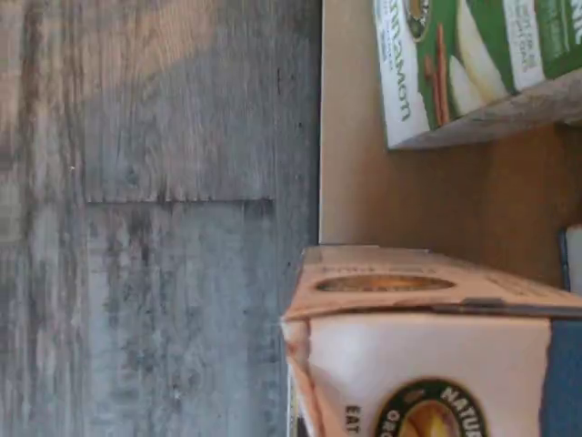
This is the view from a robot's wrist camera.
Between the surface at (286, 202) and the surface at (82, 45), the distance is 0.18 metres.
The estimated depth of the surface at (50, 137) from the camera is 0.38 metres.
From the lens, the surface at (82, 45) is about 0.38 metres away.
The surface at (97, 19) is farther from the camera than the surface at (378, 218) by 0.07 metres.
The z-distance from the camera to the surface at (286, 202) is 0.40 metres.
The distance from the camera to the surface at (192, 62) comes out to 0.39 metres.
